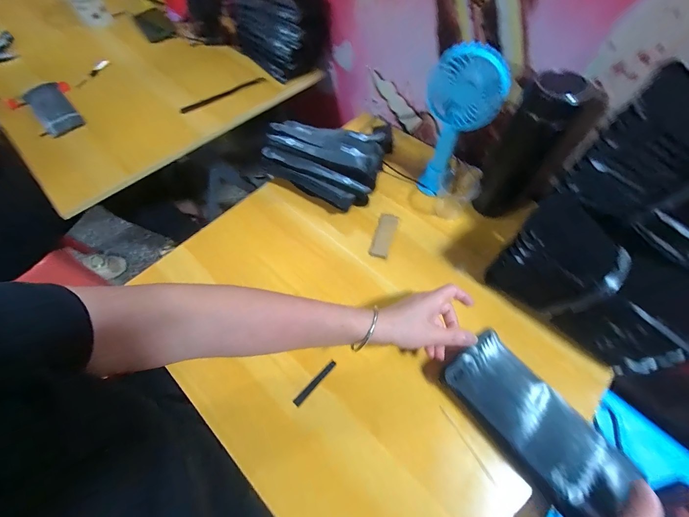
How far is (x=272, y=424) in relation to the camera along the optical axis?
1.183 ft

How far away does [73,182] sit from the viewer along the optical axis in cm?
88.8

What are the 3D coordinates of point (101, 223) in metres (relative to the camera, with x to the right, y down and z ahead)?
(-0.874, -0.126, 1.051)

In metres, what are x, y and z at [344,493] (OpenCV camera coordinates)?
(-0.001, 0.259, 0.323)

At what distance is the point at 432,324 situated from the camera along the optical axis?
33.1 centimetres

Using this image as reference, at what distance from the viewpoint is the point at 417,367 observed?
383 mm

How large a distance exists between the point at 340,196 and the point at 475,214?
0.236 m

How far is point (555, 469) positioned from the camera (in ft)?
0.983

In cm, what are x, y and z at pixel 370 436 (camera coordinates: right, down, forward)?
(3.1, 21.3, 35.1)

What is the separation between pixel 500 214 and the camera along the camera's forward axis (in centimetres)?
51.2

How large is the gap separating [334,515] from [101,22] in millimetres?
1563

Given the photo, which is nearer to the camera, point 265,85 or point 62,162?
point 265,85

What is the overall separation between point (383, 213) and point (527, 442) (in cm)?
36.4

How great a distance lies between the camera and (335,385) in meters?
0.383

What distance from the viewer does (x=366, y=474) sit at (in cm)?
33.1

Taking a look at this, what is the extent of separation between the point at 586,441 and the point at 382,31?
2.597 ft

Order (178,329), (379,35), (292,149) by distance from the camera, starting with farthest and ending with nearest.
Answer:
1. (379,35)
2. (292,149)
3. (178,329)

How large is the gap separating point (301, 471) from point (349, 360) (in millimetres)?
133

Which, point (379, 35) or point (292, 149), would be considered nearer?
point (292, 149)

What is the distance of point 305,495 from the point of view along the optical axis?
322mm

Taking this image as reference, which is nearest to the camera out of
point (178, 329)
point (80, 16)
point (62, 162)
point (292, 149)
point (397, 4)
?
point (178, 329)

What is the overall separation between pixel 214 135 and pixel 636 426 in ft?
2.935
